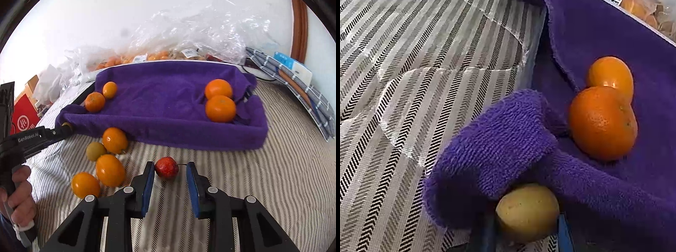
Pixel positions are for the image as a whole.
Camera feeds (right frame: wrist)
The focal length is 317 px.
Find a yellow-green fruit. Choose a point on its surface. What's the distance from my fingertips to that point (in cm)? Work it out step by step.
Where the fingertips would meet: pixel (525, 221), depth ≈ 13.1 cm
Yellow-green fruit: pixel (528, 212), depth ≈ 11.5 cm
Forward = object depth - fingertip depth = 11.5 - 13.1 = -1.6 cm
Right of the fingertips ≈ 0.1 cm
Down from the fingertips ≈ -0.8 cm
Total distance = √(forward² + right² + down²) = √((-1.6)² + 0.1² + (-0.8)²) = 1.8 cm
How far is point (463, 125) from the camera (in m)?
0.16
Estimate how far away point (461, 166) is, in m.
0.11
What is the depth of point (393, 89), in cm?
15.3
